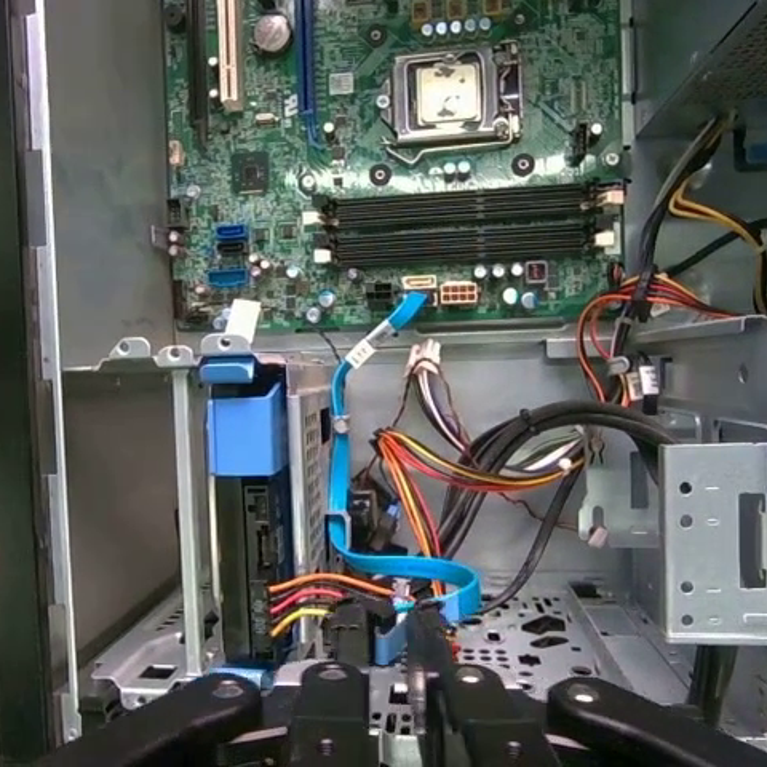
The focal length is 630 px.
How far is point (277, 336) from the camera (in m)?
0.36
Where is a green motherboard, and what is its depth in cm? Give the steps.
Location: (371, 151)
Edges: (170, 165), (623, 165)
Size in the image = 623 - 170 = 453 px
Physical size ≈ 24.7 cm
Depth = focal length · physical size / size in the image = 630 · 24.7 / 453 = 34.4 cm
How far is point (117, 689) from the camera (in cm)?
22.4
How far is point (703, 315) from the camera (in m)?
0.28
